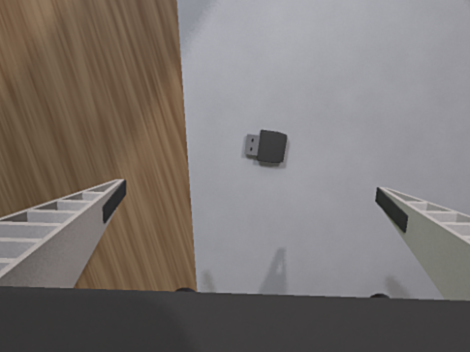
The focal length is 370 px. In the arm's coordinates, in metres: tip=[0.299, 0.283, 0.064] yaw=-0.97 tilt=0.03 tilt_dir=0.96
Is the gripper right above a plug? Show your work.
Plug: at (266, 145)
Where the gripper would land: (245, 141)
Offset right in the picture ≈ 0.015 m
Offset up in the picture ≈ -0.002 m
Picture right, in the arm's axes = (cos(yaw), sin(yaw)) = (cos(-0.97), sin(-0.97)) = (0.565, -0.825)
Picture up, in the arm's axes = (-sin(yaw), cos(yaw)) = (0.825, 0.565)
Move = offset right × picture right + offset up × picture up = 0.015 × (0.565, -0.825) + (-0.002) × (0.825, 0.565) = (0.007, -0.014) m
Target = tip + move = (0.299, 0.283) + (0.007, -0.014) = (0.306, 0.269) m
Distance to move = √(0.007² + (-0.014)²) = 0.016 m
Lined up (within 0.02 m)? 0.016 < 0.02, so yes
